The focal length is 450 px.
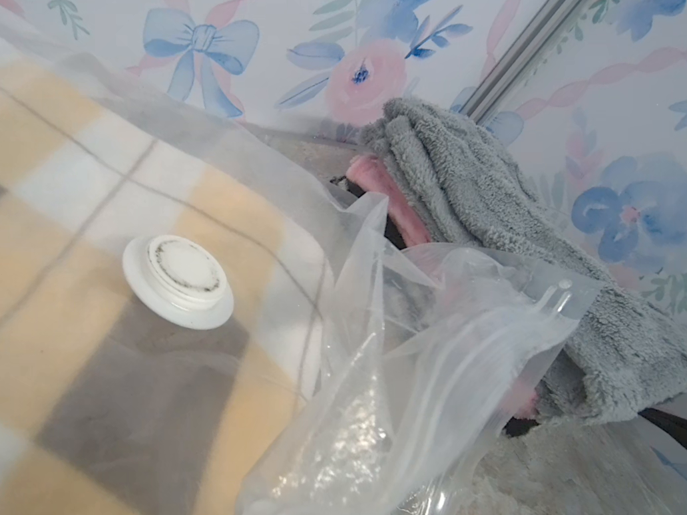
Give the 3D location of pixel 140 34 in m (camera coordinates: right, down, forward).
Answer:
(-0.224, -0.230, 0.469)

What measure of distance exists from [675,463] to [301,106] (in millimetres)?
656

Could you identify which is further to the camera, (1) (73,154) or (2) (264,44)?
(2) (264,44)

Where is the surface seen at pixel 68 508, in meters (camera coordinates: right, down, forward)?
(-0.083, 0.072, 0.116)

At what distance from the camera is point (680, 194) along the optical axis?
0.689 m

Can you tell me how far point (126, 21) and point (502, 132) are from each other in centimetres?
62.4

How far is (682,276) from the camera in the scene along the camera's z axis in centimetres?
68.7

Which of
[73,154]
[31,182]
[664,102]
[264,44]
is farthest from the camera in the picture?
[664,102]

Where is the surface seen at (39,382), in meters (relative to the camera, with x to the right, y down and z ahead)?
(-0.107, 0.041, 0.135)

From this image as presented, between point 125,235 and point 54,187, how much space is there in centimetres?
4.3

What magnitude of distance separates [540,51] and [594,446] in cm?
53.9

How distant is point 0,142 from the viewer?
198 mm

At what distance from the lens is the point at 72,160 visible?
0.723ft

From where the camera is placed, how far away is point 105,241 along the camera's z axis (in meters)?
0.197

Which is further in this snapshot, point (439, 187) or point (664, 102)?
point (664, 102)

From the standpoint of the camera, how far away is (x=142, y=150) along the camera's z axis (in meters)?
0.264

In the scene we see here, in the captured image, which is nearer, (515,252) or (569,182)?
(515,252)

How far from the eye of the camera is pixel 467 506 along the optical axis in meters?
0.401

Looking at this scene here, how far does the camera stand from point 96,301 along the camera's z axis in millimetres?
171

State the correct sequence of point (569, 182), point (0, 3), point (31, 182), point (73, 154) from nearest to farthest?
point (31, 182), point (73, 154), point (0, 3), point (569, 182)

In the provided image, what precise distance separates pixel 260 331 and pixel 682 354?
0.353m

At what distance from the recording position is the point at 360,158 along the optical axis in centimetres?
55.6

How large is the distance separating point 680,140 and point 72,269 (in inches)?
29.38
